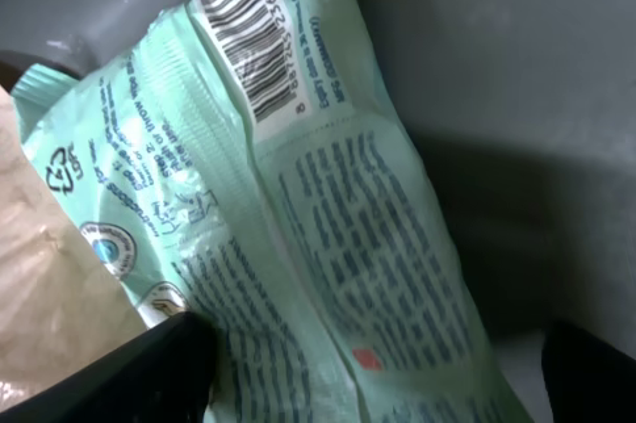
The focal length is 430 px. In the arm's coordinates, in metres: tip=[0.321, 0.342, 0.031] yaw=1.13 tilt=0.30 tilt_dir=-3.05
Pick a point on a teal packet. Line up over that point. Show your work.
Teal packet: at (225, 160)
Spot straight below the gripper: (370, 338)
Gap right in the picture ≈ -0.025 m
Gap up in the picture ≈ 0.041 m
Picture right, in the arm's axes = (cos(yaw), sin(yaw)) = (cos(1.13), sin(1.13)) = (0.427, 0.904)
Picture up, in the arm's axes = (-sin(yaw), cos(yaw)) = (-0.904, 0.427)
Move = gap right × picture right + gap up × picture up = -0.025 × (0.427, 0.904) + 0.041 × (-0.904, 0.427) = (-0.048, -0.005) m
New position = tip + move = (0.321, 0.342) + (-0.048, -0.005) = (0.273, 0.337) m
Distance to move = √((-0.048)² + (-0.005)²) = 0.048 m
Already lined up (within 0.02 m)? 0.048 ≥ 0.02, so no
